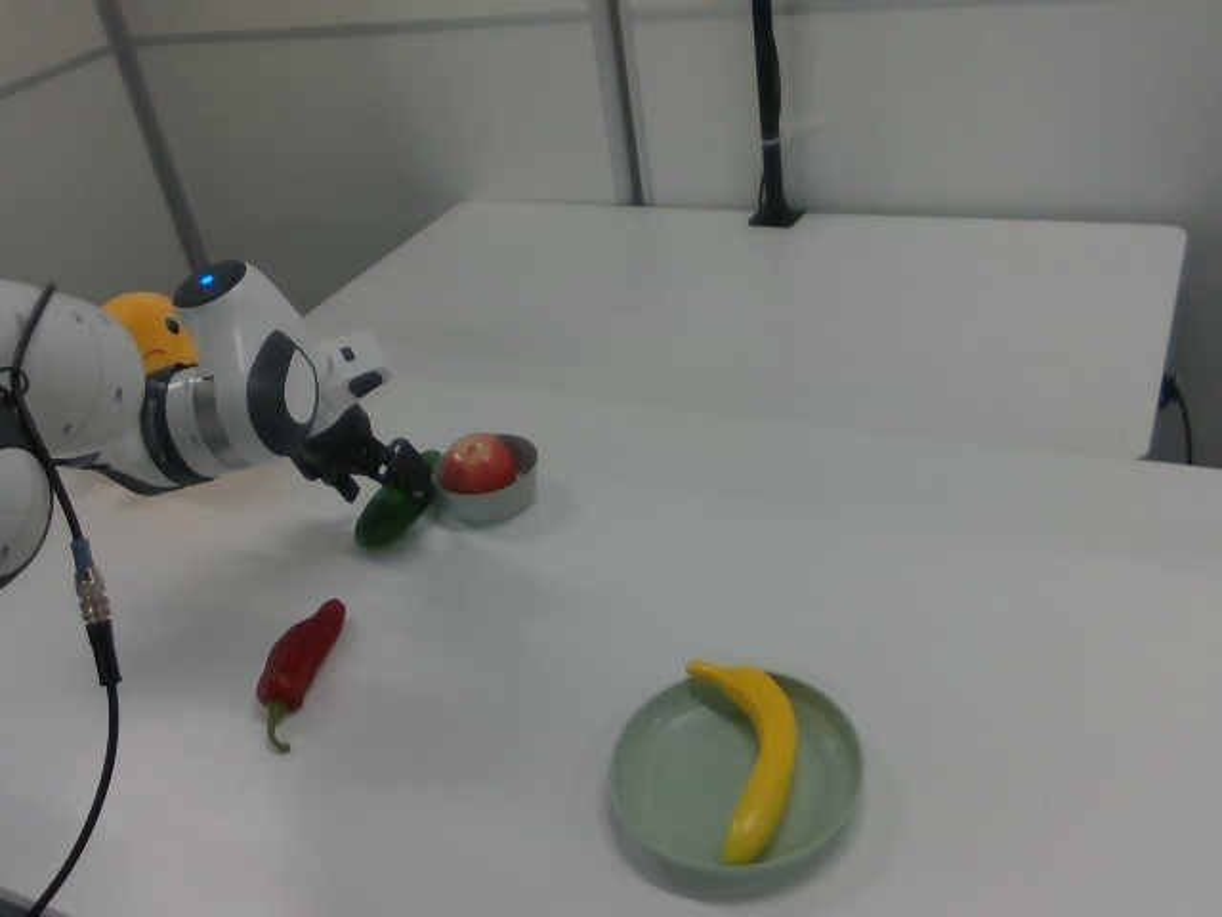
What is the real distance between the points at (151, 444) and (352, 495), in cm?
32.3
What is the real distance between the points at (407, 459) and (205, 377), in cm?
25.7
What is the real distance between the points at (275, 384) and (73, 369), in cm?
26.0
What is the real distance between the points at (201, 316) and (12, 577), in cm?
40.2
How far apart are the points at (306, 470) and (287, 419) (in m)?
0.27
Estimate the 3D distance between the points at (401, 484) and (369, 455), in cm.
5.0
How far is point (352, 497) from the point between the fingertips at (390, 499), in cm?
4.5
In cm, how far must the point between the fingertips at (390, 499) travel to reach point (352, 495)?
4.5
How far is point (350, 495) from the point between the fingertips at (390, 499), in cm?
4.6
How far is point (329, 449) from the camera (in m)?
1.14
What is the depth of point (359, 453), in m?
1.17
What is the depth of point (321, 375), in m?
1.08
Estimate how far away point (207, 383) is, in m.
0.97
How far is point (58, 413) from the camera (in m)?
0.72
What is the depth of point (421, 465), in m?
1.20
